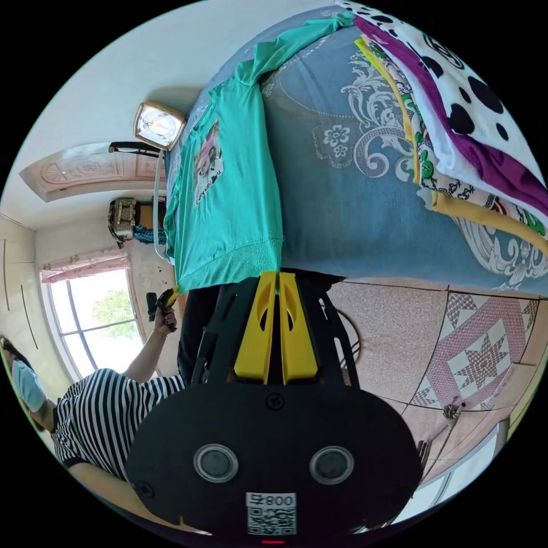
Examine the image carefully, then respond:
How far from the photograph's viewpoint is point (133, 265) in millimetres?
2481

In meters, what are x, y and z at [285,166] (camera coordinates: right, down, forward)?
(0.019, -0.176, 0.218)

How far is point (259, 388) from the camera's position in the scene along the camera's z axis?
0.159 ft

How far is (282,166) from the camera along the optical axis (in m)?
0.221

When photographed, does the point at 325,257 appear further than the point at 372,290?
No

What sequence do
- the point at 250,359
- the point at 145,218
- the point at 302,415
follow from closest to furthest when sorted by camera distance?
1. the point at 302,415
2. the point at 250,359
3. the point at 145,218

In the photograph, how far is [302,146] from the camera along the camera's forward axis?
19.2 cm

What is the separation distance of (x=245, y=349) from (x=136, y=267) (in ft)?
12.243

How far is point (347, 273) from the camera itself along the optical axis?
0.666 feet

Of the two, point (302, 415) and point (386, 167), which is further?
point (386, 167)

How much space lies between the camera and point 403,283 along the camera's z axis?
1.702 feet

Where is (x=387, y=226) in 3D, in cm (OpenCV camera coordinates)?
(12.1, -5.5, 13.8)

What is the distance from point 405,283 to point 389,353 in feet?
1.077

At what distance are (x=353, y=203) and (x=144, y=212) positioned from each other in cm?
300.1

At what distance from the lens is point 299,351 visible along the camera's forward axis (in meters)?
0.067

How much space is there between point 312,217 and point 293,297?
0.148m

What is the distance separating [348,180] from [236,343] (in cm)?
20.3

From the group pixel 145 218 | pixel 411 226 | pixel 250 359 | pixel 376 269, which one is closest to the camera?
pixel 250 359

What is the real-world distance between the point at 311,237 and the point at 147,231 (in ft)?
9.569

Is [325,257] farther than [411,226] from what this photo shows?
Yes

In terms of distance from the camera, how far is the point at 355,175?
0.150 metres

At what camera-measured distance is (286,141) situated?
0.209 m

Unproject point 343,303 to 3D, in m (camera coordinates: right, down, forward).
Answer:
(0.342, 0.124, 0.730)
